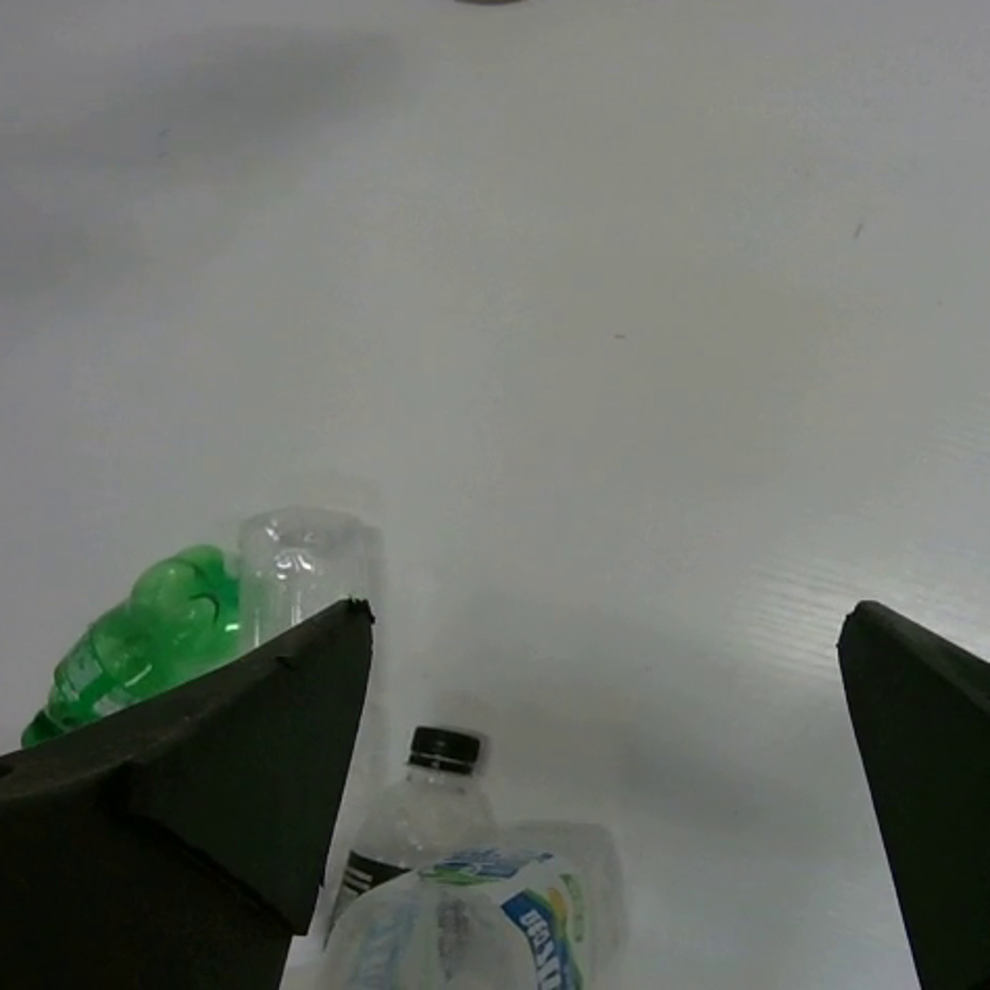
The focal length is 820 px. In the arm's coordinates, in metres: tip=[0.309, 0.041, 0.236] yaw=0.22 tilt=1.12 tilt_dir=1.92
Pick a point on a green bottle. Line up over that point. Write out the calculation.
Green bottle: pixel (171, 634)
Going straight down, the gripper lands at: (752, 673)
Error right in the picture ≈ -0.283 m
Error up in the picture ≈ 0.022 m
Picture right, in the arm's axes = (cos(yaw), sin(yaw)) = (cos(0.22), sin(0.22)) = (0.976, 0.218)
Picture up, in the arm's axes = (-sin(yaw), cos(yaw)) = (-0.218, 0.976)
Move = error right × picture right + error up × picture up = -0.283 × (0.976, 0.218) + 0.022 × (-0.218, 0.976) = (-0.281, -0.040) m
Goal = tip + move = (0.309, 0.041) + (-0.281, -0.040) = (0.028, 0.001) m
Length of the move = √((-0.281)² + (-0.040)²) = 0.284 m
Lined up before moving (within 0.02 m)? 0.284 ≥ 0.02, so no
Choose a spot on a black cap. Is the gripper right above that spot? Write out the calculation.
Black cap: pixel (434, 749)
Going straight down, the gripper lands at: (752, 673)
Error right in the picture ≈ -0.147 m
Error up in the picture ≈ -0.033 m
Picture right, in the arm's axes = (cos(yaw), sin(yaw)) = (cos(0.22), sin(0.22)) = (0.976, 0.218)
Picture up, in the arm's axes = (-sin(yaw), cos(yaw)) = (-0.218, 0.976)
Move = error right × picture right + error up × picture up = -0.147 × (0.976, 0.218) + (-0.033) × (-0.218, 0.976) = (-0.136, -0.064) m
Goal = tip + move = (0.309, 0.041) + (-0.136, -0.064) = (0.173, -0.023) m
Length of the move = √((-0.136)² + (-0.064)²) = 0.150 m
Lined up (within 0.02 m)? 0.150 ≥ 0.02, so no
